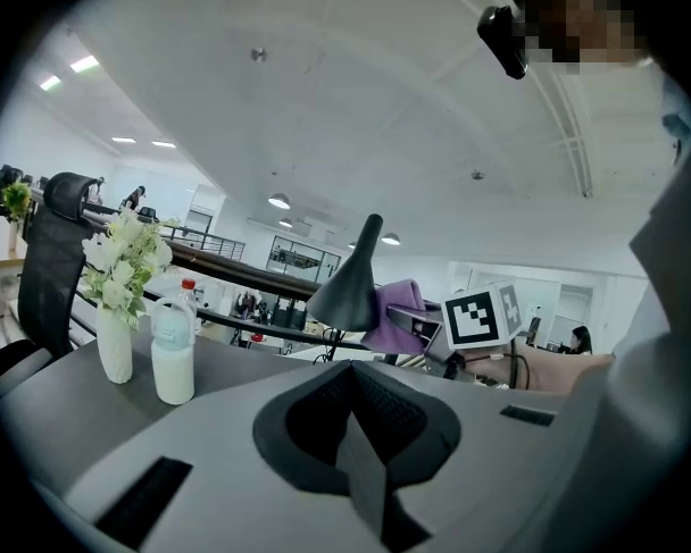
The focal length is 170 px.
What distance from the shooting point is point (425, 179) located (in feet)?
9.56

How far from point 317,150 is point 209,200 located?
132.80 inches

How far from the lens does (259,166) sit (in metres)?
3.42

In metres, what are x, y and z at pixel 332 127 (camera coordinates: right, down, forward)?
(-0.241, -2.529, 2.358)

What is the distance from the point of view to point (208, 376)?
0.33 m

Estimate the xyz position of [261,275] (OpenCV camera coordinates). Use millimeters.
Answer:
(-306, -4, 596)

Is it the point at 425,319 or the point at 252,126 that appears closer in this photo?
the point at 425,319

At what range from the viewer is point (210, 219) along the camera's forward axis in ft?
12.93

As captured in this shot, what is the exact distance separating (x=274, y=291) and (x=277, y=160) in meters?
3.92

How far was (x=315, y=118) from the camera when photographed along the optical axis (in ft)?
7.22

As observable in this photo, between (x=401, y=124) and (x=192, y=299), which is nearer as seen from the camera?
(x=192, y=299)

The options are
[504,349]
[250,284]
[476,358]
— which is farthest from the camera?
[250,284]

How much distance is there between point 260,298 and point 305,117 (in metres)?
6.82

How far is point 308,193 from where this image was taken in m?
4.44

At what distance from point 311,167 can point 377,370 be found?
13.906 feet

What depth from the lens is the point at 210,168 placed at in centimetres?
247.2

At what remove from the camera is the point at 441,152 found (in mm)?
2203

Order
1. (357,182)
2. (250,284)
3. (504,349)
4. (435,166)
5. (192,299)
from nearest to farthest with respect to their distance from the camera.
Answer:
(504,349)
(192,299)
(250,284)
(435,166)
(357,182)

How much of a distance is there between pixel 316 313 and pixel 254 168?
4.74 m

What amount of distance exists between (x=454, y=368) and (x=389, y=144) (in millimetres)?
3379

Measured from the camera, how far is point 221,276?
0.55 meters

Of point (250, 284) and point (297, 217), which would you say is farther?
point (297, 217)

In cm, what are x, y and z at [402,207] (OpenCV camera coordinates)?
(143.3, -174.5, 398.2)
